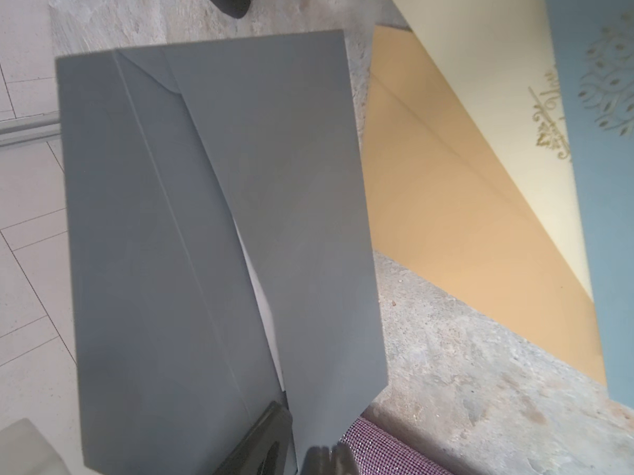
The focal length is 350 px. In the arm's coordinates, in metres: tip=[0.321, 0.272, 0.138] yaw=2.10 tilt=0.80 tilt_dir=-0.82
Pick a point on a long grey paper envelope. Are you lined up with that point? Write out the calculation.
Long grey paper envelope: pixel (224, 158)
Going straight down, the gripper lands at: (513, 259)
Error right in the image ≈ -0.088 m
Error up in the image ≈ 0.046 m
Image right, in the arm's axes = (cos(yaw), sin(yaw)) = (cos(2.10), sin(2.10)) = (-0.505, 0.863)
Image up, in the arm's axes = (-sin(yaw), cos(yaw)) = (-0.863, -0.505)
Move = error right × image right + error up × image up = -0.088 × (-0.505, 0.863) + 0.046 × (-0.863, -0.505) = (0.005, -0.099) m
Goal = tip + move = (0.321, 0.272) + (0.005, -0.099) = (0.326, 0.173) m
Length of the move = √(0.005² + (-0.099)²) = 0.099 m
Lined up (within 0.02 m)? 0.099 ≥ 0.02, so no
